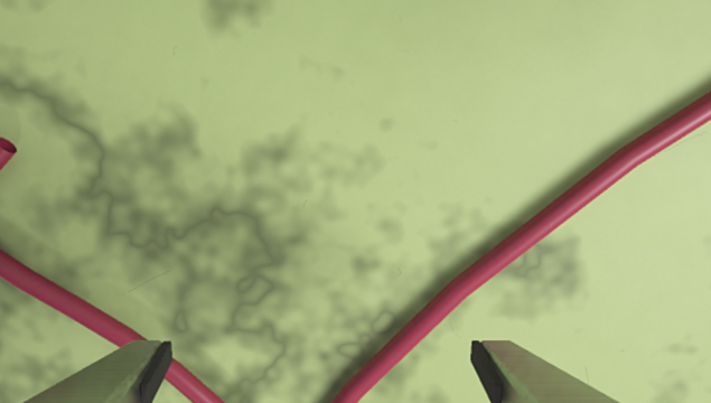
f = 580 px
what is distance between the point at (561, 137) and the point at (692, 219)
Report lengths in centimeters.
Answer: approximately 4.4 cm
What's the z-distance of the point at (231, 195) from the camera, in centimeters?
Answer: approximately 15.9 cm
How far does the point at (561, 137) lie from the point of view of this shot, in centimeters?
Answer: approximately 15.7 cm
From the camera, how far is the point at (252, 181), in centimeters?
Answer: approximately 15.8 cm
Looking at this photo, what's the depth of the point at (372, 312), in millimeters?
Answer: approximately 169 mm
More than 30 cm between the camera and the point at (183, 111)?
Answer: no
